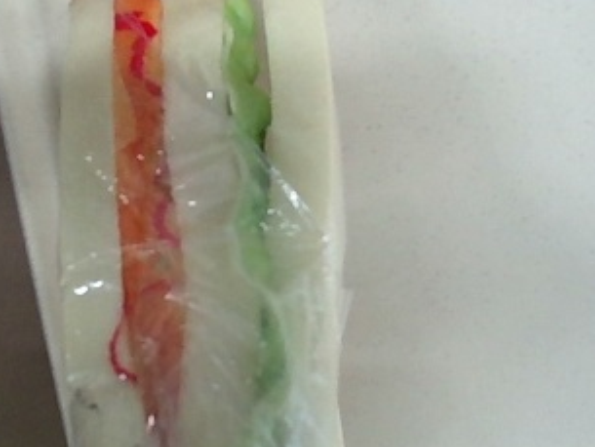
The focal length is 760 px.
closer one? the point at (201, 367) / the point at (564, 268)
The point at (201, 367)
closer one? the point at (305, 225) / the point at (521, 383)
The point at (305, 225)
closer one? the point at (356, 248) / the point at (281, 125)
The point at (281, 125)
